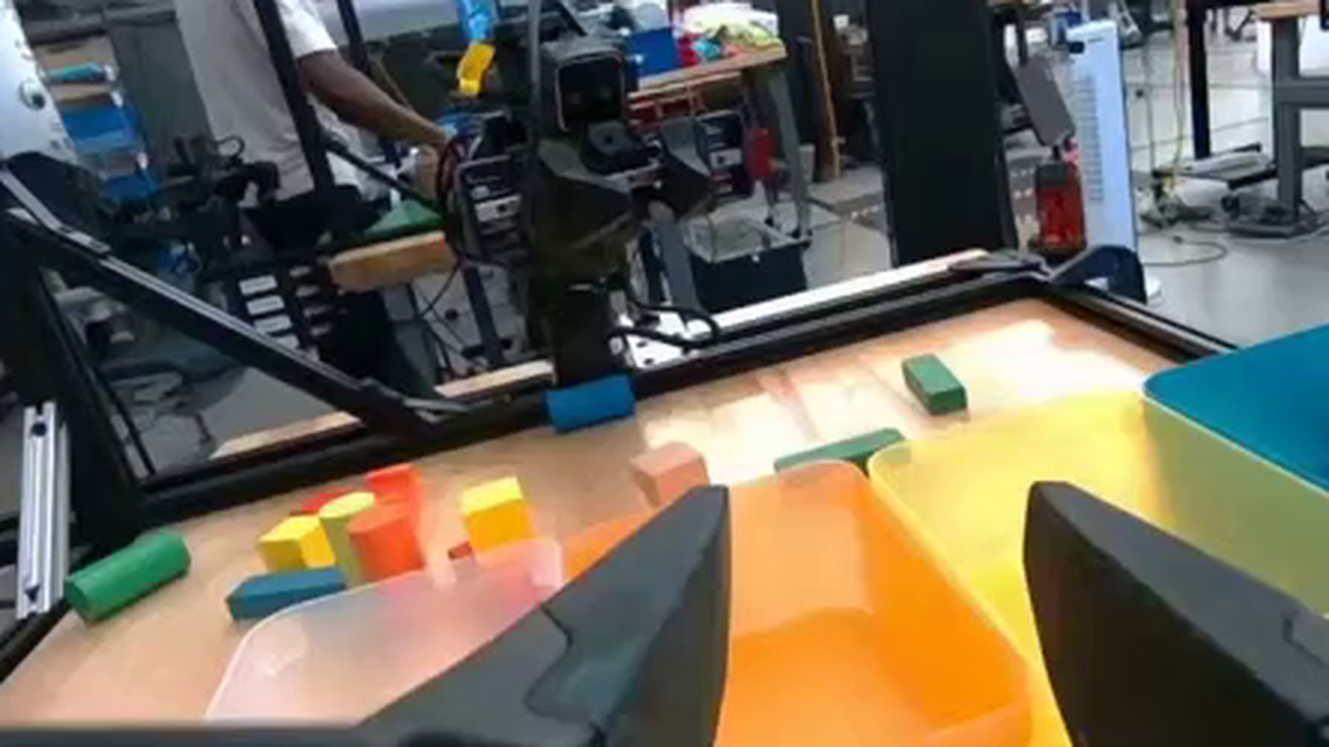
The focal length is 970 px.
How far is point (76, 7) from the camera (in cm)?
339.6
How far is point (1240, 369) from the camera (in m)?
0.46
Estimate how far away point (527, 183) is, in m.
0.55
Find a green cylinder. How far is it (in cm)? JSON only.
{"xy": [132, 572], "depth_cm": 64.1}
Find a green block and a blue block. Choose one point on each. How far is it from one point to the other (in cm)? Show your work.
Green block: at (936, 383), depth ≈ 66.7 cm
Blue block: at (589, 404), depth ≈ 75.3 cm
Difference in the image plane ≈ 25.5 cm
Depth difference = 75.3 - 66.7 = 8.6 cm
Distance = √(difference in the image plane² + depth difference²) = √(25.5² + 8.6²) = 26.9 cm
